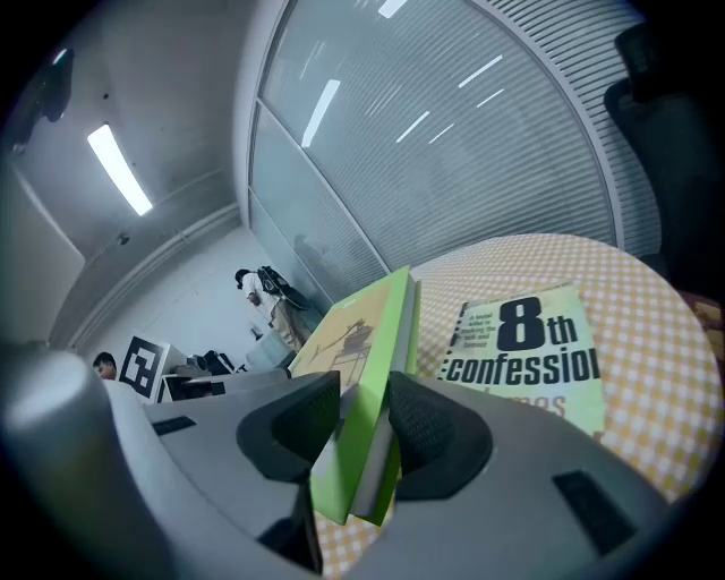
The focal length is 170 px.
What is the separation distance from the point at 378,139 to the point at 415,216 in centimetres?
38.5

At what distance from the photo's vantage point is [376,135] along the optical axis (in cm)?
59.4

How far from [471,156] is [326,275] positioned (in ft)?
4.840

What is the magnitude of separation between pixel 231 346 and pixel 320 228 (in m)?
2.510

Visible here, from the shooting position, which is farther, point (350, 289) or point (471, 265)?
point (350, 289)

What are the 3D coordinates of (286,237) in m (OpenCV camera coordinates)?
(-0.867, -0.571, 1.786)

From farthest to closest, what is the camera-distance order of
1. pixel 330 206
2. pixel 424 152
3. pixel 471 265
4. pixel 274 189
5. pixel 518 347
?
1. pixel 274 189
2. pixel 330 206
3. pixel 424 152
4. pixel 471 265
5. pixel 518 347

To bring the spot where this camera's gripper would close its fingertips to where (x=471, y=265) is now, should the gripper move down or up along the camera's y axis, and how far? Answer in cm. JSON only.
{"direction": "up", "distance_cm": 11.5}

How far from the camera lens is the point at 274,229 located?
1.867 metres

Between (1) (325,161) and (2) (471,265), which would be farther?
(1) (325,161)

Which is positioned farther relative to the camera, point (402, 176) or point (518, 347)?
point (402, 176)

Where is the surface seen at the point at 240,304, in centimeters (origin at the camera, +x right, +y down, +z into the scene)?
(-203.7, 26.9, 248.4)

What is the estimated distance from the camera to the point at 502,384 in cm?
12.2

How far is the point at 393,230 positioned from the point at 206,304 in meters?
3.069

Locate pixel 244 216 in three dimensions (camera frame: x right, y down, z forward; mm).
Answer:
(-1970, -1178, 2375)

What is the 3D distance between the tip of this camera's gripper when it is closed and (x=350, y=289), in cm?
143.3

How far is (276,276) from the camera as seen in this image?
2126 millimetres

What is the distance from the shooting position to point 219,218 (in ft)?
6.929

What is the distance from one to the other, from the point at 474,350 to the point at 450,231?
640 mm

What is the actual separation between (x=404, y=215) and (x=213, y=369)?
3.003 metres

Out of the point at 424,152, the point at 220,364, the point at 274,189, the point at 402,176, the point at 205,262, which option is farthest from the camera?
the point at 205,262

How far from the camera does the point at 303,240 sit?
156.9cm

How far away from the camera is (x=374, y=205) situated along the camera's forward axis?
2.778 ft

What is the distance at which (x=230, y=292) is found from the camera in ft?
7.954

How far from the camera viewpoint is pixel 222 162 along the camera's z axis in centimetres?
169.5

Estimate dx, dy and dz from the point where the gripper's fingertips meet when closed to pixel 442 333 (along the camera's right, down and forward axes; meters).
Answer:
(0.152, 0.031, 0.184)

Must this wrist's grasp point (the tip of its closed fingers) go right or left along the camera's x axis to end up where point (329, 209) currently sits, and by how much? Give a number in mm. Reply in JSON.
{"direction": "left", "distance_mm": 220}
